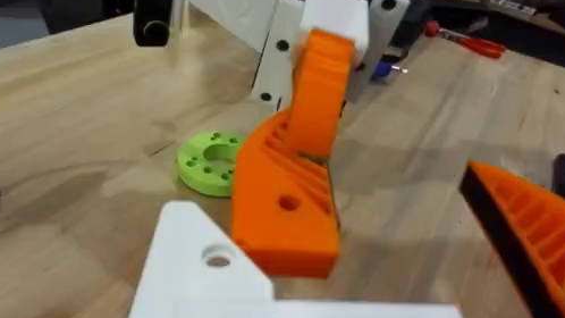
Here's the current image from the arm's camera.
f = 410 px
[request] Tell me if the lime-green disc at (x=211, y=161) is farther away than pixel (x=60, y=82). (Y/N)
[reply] N
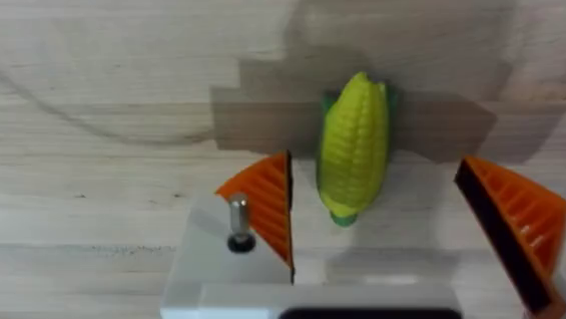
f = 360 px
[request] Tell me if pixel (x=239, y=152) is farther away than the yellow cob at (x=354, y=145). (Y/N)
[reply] Y
